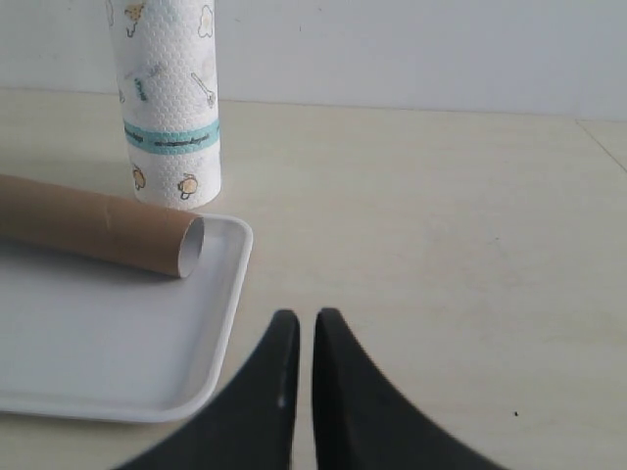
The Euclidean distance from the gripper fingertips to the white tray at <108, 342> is 248 mm.
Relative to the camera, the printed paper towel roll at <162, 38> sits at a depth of 363 mm.
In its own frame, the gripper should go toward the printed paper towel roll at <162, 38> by 108 mm left and 68 mm up.
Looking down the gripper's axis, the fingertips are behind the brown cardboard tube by 228 mm.
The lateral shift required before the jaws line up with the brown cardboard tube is 137 mm left.
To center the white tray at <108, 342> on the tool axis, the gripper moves 133 mm left and 120 mm down.
